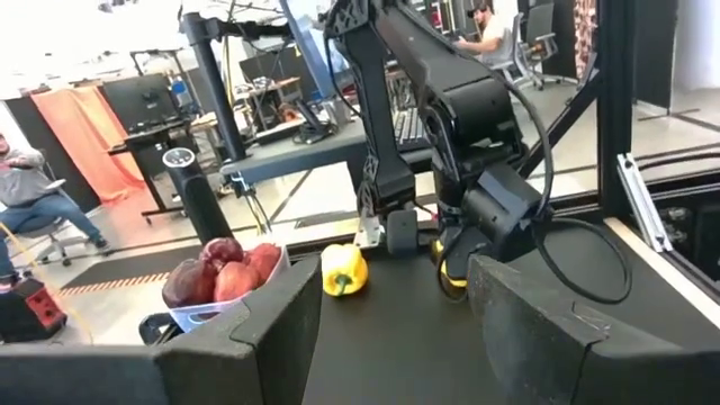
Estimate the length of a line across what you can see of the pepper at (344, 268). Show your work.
Real span ≈ 7.5 cm
Edge pixels: (343, 246), (347, 294)
Span in pixels = √((347 − 343)² + (294 − 246)²) = 48 px
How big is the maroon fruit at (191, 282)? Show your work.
Real span ≈ 7.2 cm
Edge pixels: (163, 286), (214, 279)
Span in pixels = √((214 − 163)² + (286 − 279)²) = 51 px
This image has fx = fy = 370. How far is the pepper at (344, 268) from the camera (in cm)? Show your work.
Depth = focal length × real span / span in pixels = 370 × 7.5 / 48 = 57.8 cm
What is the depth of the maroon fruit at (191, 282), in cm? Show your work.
Depth = focal length × real span / span in pixels = 370 × 7.2 / 51 = 52.2 cm
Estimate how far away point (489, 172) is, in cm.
32.8
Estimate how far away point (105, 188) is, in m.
4.88
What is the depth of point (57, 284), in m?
3.17
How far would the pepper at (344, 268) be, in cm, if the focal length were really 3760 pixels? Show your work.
Depth = focal length × real span / span in pixels = 3760 × 7.5 / 48 = 587.5 cm
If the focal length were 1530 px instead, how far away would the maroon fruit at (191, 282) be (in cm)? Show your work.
Depth = focal length × real span / span in pixels = 1530 × 7.2 / 51 = 216.0 cm
